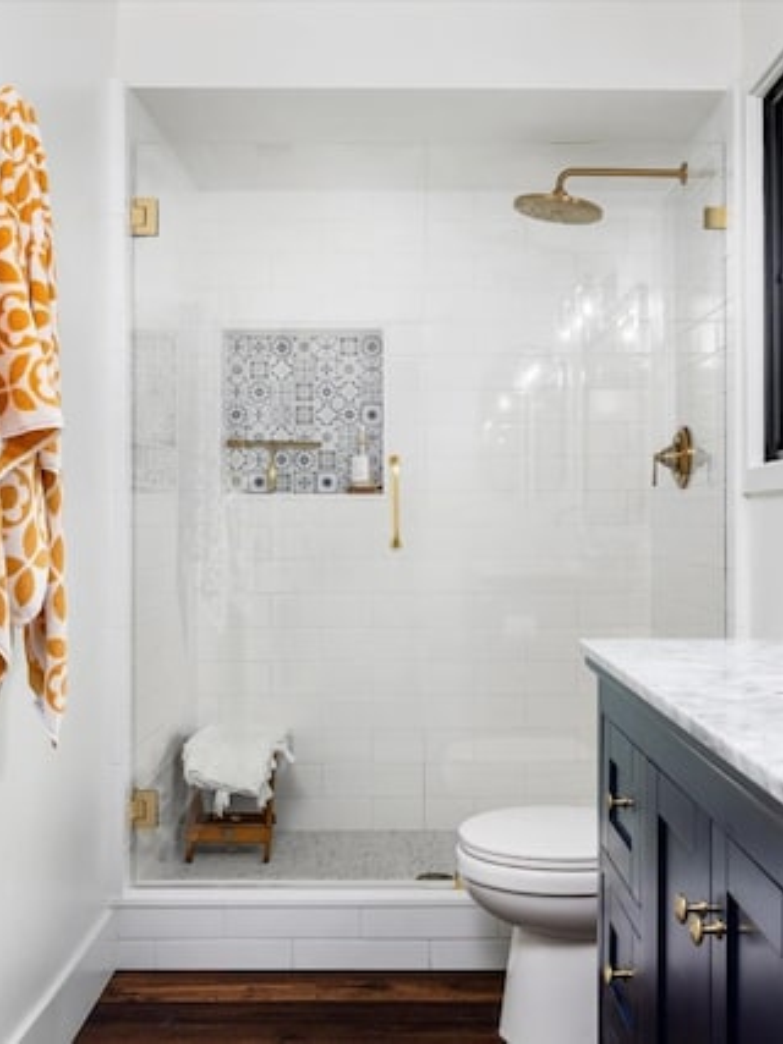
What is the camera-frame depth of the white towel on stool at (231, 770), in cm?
272.3
